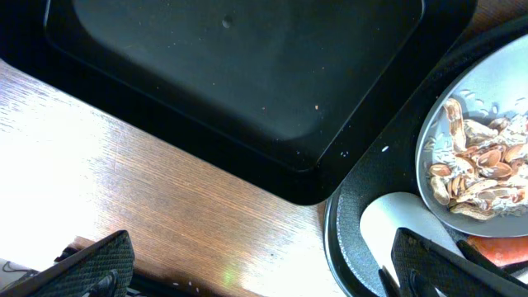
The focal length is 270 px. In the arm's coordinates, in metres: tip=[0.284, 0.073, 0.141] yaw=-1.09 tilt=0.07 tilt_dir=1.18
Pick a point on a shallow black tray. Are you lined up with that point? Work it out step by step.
Shallow black tray: pixel (231, 74)
Where the gripper would land: (270, 120)
Error right in the image ≈ -0.033 m
Error up in the image ≈ 0.038 m
Image right, in the arm's axes = (cos(yaw), sin(yaw)) = (cos(-1.09), sin(-1.09)) = (0.462, -0.887)
Image up, in the arm's axes = (-sin(yaw), cos(yaw)) = (0.887, 0.462)
Move = error right * image right + error up * image up = -0.033 * (0.462, -0.887) + 0.038 * (0.887, 0.462) = (0.018, 0.047) m
Target = tip + move = (0.284, 0.073) + (0.018, 0.047) = (0.302, 0.120) m
Length of the move = sqrt(0.018^2 + 0.047^2) = 0.050 m
Lined up (within 0.02 m)? 0.050 >= 0.02, so no
